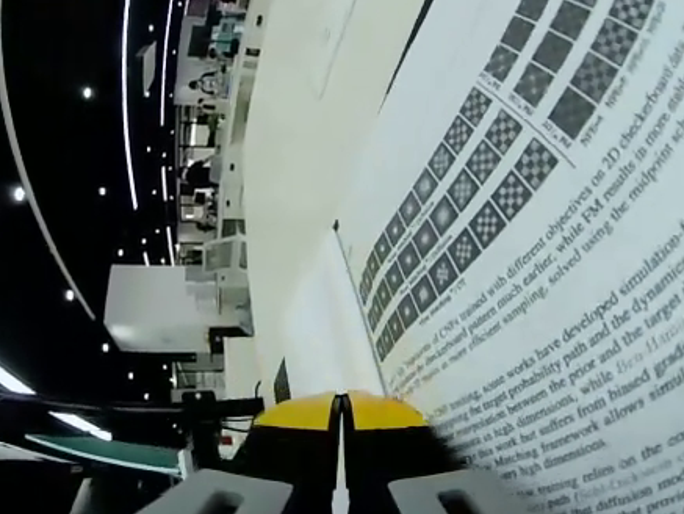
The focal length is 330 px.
[request] Where along the depth axis is the spot at (93, 65), counting from the camera (inches)?
[reply] 109.3 inches.
[request] Is the camera closer to the spot at (468, 124) than to the spot at (531, 80)? True or false?
[reply] False.
[request] From where this photo was taken, how far away is the spot at (453, 79) (inches)?
[reply] 3.6 inches.
[request] Tell me the distance between the spot at (368, 83) and the spot at (484, 329). Measure in inches.
[reply] 5.9 inches.
[request] Give an estimate of the distance between the spot at (531, 80) and the spot at (93, 65). Measure in inches.
[reply] 190.7 inches.
[request] Which is more close to camera, the spot at (484, 329) or the spot at (97, 76)?
[reply] The spot at (484, 329).
[request] What's the camera depth reading for the spot at (368, 83) (inches)?
[reply] 6.7 inches.
[request] Judging from the image, how far is the spot at (97, 76) from the spot at (453, 79) (inches)?
[reply] 193.0 inches.
